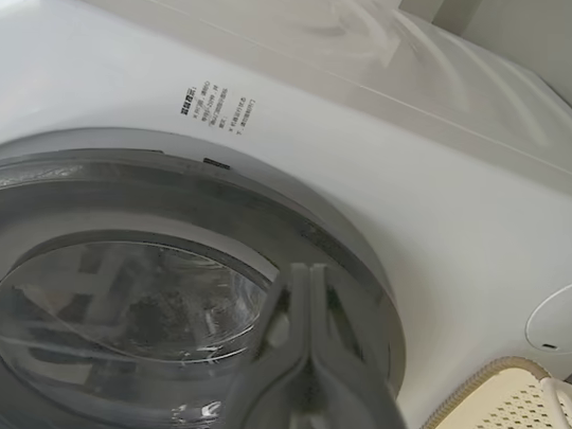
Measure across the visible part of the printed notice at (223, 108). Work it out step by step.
Actual size ≈ 4.6 cm
Edge pixels: (185, 94), (249, 118)
Size in the image = sqrt((249 - 185)^2 + (118 - 94)^2) = 68 px
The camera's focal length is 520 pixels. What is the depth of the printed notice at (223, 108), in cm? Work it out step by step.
Distance from the camera = focal length * actual size / size in the image = 520 * 4.6 / 68 = 35.2 cm
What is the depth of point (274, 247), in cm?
37.1
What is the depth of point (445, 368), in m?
0.551
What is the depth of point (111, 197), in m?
0.341
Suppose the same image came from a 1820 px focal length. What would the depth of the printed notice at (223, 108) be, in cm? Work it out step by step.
Distance from the camera = focal length * actual size / size in the image = 1820 * 4.6 / 68 = 123.1 cm
